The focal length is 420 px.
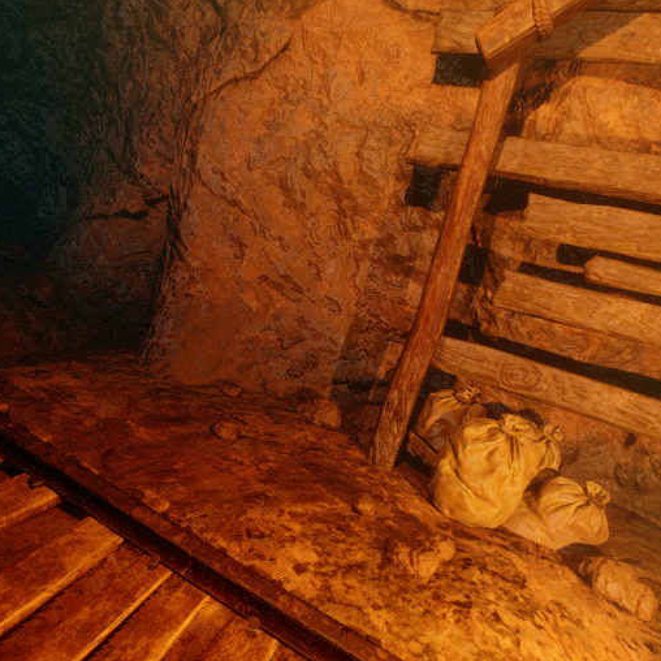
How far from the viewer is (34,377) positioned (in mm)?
2927

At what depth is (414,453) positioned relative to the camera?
3.07 m

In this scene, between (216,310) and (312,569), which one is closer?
(312,569)

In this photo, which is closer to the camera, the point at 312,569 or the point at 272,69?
the point at 312,569

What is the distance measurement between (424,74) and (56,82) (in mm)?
4406

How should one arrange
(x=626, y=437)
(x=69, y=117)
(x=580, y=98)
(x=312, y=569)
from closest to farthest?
1. (x=312, y=569)
2. (x=580, y=98)
3. (x=626, y=437)
4. (x=69, y=117)

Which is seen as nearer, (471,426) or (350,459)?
(471,426)

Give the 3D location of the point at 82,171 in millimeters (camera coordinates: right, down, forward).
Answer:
(-2868, -1837, 4625)

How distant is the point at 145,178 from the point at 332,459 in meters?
3.18

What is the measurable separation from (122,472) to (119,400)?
84 centimetres

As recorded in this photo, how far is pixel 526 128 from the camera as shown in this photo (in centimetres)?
291

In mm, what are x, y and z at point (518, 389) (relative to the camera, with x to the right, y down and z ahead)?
(1248, 396, 2874)

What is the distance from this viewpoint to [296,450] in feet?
9.73

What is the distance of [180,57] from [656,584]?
5463 mm

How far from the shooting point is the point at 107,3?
4.11 meters

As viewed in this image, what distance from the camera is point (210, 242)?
3.70m

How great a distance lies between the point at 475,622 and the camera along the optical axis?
1.84 metres

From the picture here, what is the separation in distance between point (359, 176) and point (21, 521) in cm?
311

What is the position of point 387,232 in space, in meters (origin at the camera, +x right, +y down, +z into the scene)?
(0.46, -0.82, 3.52)

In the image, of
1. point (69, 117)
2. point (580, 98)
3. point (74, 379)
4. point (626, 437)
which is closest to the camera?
point (580, 98)

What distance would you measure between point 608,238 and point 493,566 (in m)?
2.00

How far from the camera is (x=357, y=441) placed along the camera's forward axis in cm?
336

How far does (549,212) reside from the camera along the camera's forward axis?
106 inches
